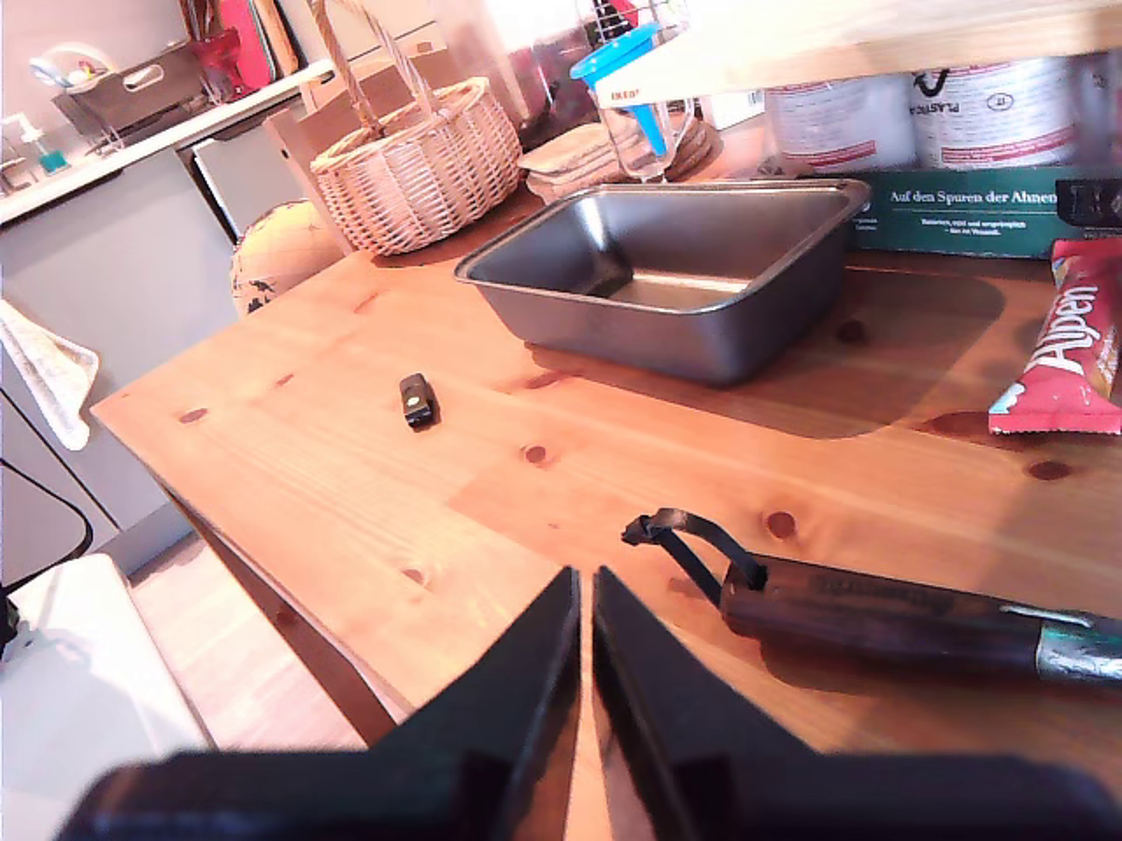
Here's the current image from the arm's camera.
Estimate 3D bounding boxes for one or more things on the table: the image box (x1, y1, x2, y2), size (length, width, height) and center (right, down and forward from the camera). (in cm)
dark wooden handle: [721, 557, 1041, 675]; [9.6, 2.2, 3.1]; [10.4, 7.1, 26.8] cm

